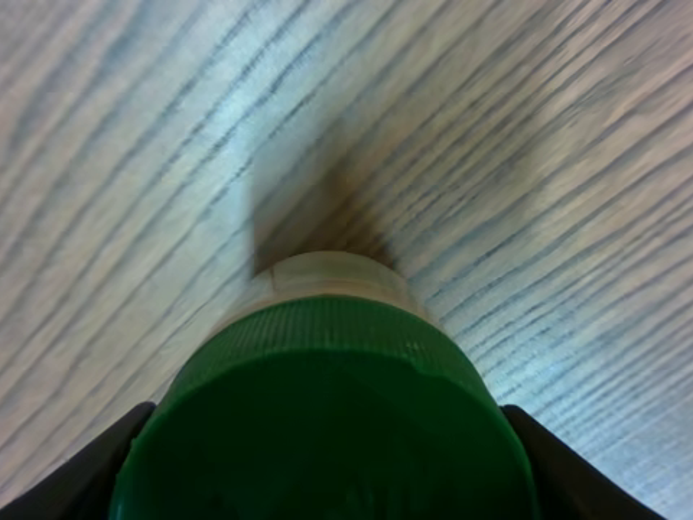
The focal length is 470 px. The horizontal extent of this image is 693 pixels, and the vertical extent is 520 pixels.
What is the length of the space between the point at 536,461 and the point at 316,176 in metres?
0.104

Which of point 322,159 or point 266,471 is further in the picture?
point 322,159

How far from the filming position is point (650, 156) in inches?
5.79

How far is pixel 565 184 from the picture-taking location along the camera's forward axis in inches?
5.90

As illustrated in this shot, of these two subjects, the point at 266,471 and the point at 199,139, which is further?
the point at 199,139

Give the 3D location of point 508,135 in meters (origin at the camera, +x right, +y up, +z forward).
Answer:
(0.051, 0.039, 0.146)

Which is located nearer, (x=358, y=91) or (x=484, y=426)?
(x=484, y=426)

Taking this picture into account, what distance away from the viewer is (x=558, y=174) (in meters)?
0.149

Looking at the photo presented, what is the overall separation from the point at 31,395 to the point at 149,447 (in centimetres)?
14.6

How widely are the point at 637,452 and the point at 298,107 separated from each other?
0.179 metres

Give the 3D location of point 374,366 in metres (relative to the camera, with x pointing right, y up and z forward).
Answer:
(0.004, -0.015, 0.064)

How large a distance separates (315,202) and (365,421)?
0.097 metres

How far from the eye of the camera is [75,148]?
148mm

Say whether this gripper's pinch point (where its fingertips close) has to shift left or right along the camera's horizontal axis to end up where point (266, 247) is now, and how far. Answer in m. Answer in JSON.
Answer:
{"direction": "left", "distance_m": 0.026}

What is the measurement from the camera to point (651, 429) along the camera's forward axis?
0.579ft

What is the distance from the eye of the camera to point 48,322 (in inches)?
6.52

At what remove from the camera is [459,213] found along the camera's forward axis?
0.153m

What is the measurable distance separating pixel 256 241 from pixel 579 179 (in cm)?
10.7

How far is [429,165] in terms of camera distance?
0.487 feet

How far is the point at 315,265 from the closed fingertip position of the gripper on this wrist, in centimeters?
5.9

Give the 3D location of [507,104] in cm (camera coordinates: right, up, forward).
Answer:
(4.9, 4.8, 14.3)

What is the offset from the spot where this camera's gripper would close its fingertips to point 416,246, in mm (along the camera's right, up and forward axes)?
(24, 39, 61)

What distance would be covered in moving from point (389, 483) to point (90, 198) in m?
0.135

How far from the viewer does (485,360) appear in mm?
169

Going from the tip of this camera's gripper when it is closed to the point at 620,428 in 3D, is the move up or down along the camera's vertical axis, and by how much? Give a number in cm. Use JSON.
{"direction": "down", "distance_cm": 2.9}
